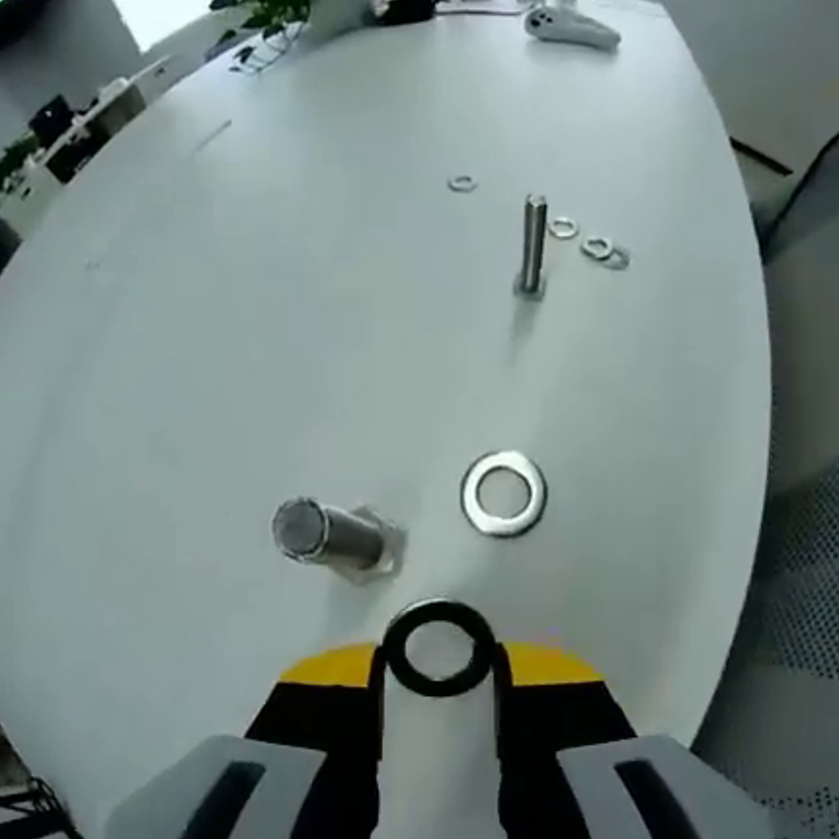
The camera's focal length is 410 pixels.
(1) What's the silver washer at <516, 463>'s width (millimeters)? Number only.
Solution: 36
